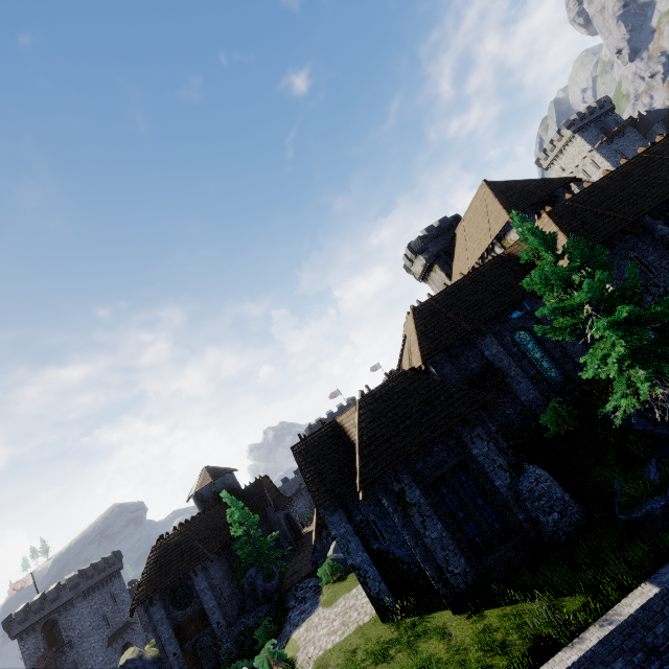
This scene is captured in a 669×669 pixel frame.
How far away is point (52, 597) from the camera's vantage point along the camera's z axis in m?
49.6

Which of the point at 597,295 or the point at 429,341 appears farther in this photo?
the point at 429,341

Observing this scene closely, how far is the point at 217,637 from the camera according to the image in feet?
84.4

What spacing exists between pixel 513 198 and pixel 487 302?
15.0 metres

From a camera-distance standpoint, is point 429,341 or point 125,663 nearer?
point 429,341

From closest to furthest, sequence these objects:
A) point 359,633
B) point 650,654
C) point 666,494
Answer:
point 650,654 → point 666,494 → point 359,633

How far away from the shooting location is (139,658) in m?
25.9

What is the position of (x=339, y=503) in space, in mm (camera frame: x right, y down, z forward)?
(241, 8651, 17141)

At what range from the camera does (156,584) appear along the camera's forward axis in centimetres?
2686

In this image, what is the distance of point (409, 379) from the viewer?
16.9 metres

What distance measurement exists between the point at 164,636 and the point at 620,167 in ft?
149

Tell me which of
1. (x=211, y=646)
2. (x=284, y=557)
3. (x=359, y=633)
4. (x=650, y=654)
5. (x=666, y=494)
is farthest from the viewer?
(x=284, y=557)

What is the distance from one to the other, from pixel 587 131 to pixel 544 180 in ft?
182

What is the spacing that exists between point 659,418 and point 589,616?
6756 millimetres

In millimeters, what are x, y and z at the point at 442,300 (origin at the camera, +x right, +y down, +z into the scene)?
(6792, -2133, 21000)

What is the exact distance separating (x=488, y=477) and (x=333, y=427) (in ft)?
27.4

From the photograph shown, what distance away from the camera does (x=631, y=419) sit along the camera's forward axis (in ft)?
41.1

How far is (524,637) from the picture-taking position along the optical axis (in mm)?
10531

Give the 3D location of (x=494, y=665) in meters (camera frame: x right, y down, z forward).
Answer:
(4.92, 10.15, 10.26)

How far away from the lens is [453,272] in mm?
41875

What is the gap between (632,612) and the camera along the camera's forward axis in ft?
30.2

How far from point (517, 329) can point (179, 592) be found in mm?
32376

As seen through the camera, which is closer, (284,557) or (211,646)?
(211,646)
